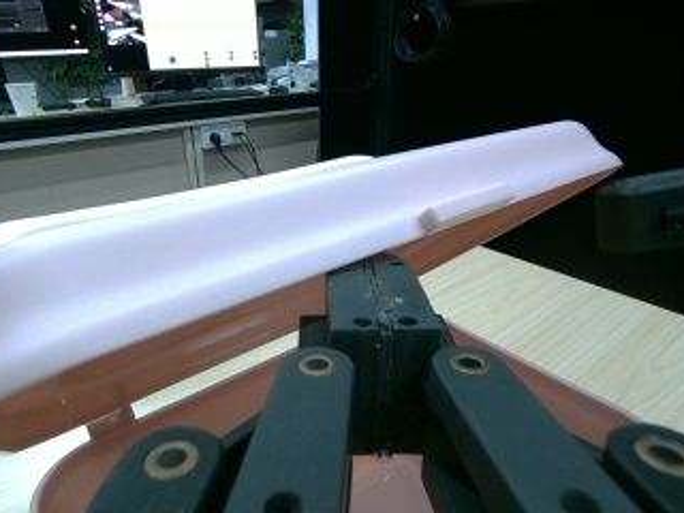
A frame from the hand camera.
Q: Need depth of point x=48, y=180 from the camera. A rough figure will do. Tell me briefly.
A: Roughly 131 centimetres from the viewpoint.
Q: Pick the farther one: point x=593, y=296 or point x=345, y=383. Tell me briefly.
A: The more distant is point x=593, y=296.
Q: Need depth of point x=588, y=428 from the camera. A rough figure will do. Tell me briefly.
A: I'd estimate 22 centimetres.
